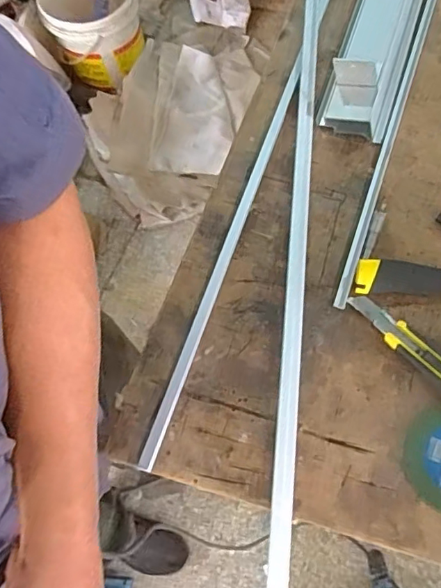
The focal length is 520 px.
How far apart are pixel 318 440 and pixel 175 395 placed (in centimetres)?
15.3

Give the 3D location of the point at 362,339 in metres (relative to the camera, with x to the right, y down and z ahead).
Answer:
(0.157, 0.050, 0.557)

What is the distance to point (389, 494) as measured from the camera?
49.0cm

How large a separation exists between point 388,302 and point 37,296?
1.248ft

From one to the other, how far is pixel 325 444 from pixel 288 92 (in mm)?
454

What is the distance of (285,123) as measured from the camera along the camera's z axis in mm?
679

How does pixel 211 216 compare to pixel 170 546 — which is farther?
pixel 170 546

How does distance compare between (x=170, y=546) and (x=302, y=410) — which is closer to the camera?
(x=302, y=410)

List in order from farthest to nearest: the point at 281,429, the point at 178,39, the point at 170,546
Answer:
1. the point at 178,39
2. the point at 170,546
3. the point at 281,429

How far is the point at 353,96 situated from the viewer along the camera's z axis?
2.158ft

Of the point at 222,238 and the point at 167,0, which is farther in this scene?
the point at 167,0

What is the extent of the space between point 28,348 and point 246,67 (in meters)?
1.711

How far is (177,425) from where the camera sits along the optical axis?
539mm

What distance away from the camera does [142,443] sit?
0.536 meters

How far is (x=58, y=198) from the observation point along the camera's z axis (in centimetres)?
33.8

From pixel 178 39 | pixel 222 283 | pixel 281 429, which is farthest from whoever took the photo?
pixel 178 39

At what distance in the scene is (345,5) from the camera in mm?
765

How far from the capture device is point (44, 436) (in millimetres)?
342

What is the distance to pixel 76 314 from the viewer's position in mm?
348

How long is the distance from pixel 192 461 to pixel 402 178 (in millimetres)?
420

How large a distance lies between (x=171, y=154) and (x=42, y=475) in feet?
4.761

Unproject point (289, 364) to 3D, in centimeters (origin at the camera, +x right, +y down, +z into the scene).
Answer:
(7.5, 7.6, 55.2)

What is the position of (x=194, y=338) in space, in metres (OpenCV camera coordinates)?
(-0.025, 0.047, 0.569)
